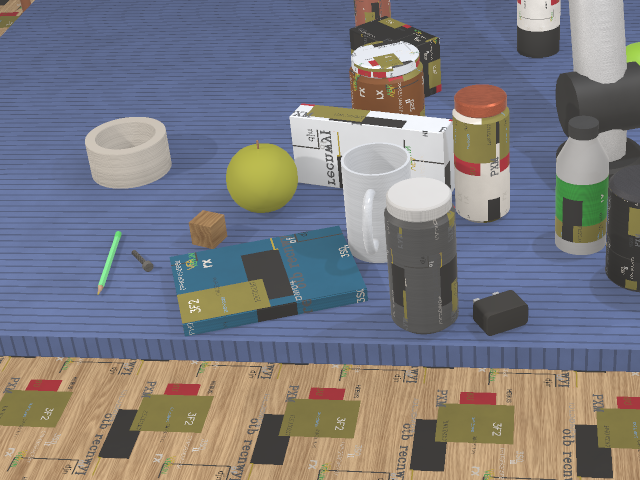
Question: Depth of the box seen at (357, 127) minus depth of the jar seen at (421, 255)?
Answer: by 0.26 m

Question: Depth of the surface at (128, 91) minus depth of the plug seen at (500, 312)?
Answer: by 0.57 m

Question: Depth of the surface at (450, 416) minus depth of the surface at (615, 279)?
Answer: by 1.24 m

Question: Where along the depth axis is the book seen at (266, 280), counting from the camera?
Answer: 1.26 m from the camera.

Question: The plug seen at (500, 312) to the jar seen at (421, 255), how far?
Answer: It's about 0.10 m.

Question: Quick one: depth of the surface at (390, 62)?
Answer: 1.42 m or so.

